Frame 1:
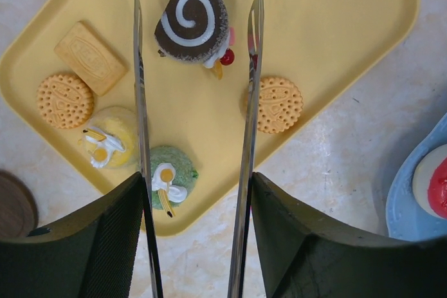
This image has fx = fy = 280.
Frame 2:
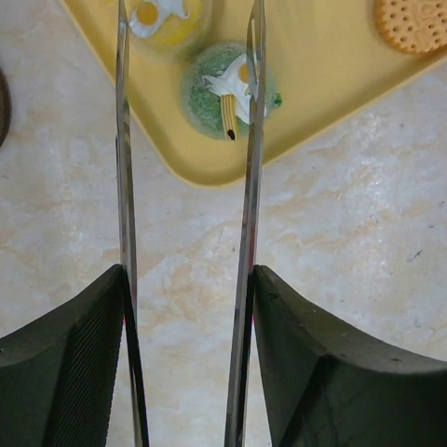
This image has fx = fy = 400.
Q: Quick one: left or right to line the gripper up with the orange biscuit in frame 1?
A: left
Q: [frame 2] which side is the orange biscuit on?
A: right
